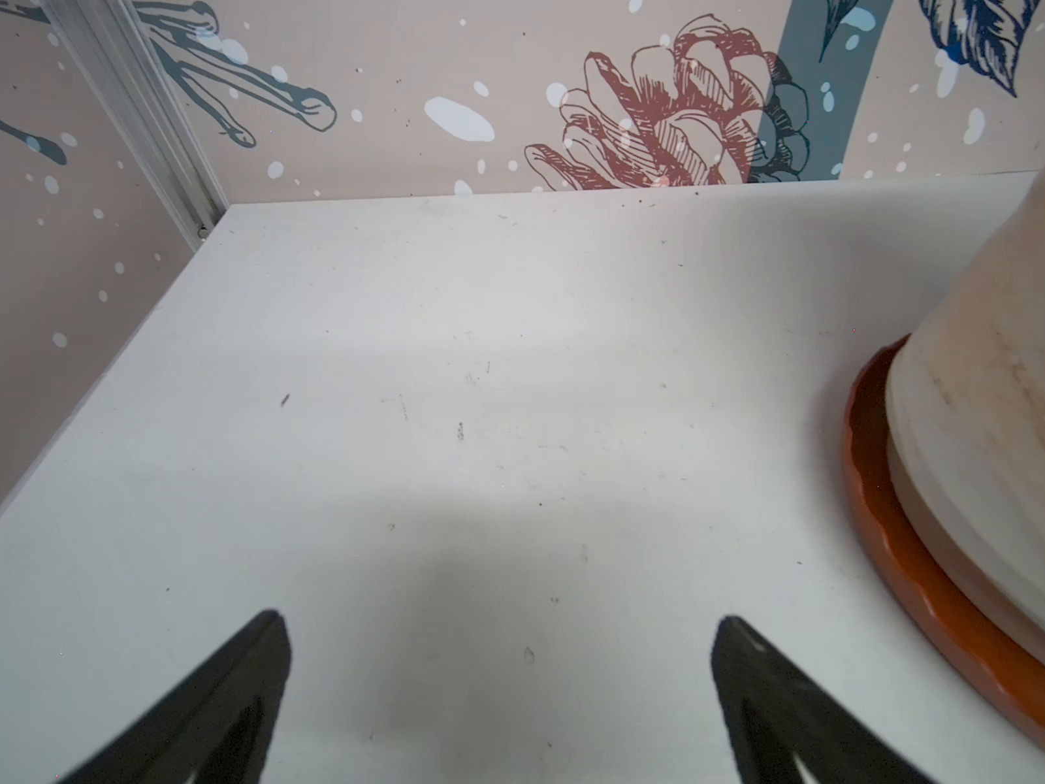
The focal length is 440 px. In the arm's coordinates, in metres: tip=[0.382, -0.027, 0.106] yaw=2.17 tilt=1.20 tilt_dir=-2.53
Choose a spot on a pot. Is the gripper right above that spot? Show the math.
Pot: pixel (1025, 406)
Spot straight below the gripper: (512, 707)
Gap right in the picture ~ 0.172 m
Gap up in the picture ~ 0.066 m
Picture right, in the arm's axes = (cos(yaw), sin(yaw)) = (cos(2.17), sin(2.17)) = (-0.564, 0.826)
Picture up, in the arm's axes = (-sin(yaw), cos(yaw)) = (-0.826, -0.564)
Move = gap right * picture right + gap up * picture up = 0.172 * (-0.564, 0.826) + 0.066 * (-0.826, -0.564) = (-0.152, 0.105) m
Target = tip + move = (0.382, -0.027) + (-0.152, 0.105) = (0.230, 0.078) m
Length of the move = sqrt((-0.152)**2 + 0.105**2) = 0.185 m
Lined up (within 0.02 m)? 0.185 >= 0.02, so no
